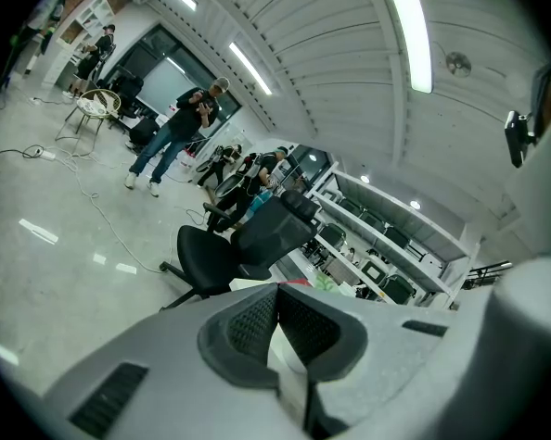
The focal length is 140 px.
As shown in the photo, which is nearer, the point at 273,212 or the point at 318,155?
the point at 273,212

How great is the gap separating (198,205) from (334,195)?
2255 millimetres

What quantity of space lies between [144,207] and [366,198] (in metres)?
2.698

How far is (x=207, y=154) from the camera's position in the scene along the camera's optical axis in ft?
10.420

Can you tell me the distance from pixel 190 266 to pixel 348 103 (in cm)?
267.3

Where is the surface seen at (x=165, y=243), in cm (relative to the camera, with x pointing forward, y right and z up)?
(111.3, -103.3, -22.5)

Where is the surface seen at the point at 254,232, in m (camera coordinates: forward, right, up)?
(1.055, -0.159, -0.099)

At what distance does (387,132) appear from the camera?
1504 millimetres

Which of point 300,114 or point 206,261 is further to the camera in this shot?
point 300,114

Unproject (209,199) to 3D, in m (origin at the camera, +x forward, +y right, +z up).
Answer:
(2.980, -1.506, 0.460)

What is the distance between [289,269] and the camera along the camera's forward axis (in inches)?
85.63

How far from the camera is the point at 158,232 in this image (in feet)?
3.730

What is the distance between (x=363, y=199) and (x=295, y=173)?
4594 millimetres

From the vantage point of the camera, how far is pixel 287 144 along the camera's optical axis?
4691mm

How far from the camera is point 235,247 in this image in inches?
43.30

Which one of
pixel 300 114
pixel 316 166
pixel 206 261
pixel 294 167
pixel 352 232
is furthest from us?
pixel 316 166

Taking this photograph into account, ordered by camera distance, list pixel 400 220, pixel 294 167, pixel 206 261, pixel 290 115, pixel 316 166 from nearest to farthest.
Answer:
pixel 206 261 < pixel 400 220 < pixel 290 115 < pixel 294 167 < pixel 316 166

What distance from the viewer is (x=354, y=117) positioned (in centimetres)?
172.9

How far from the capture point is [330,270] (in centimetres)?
286.1

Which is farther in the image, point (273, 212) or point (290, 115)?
point (290, 115)

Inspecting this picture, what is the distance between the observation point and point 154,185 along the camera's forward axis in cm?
148.4

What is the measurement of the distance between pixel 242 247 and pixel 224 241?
0.518ft

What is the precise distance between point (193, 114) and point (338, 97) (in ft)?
6.724
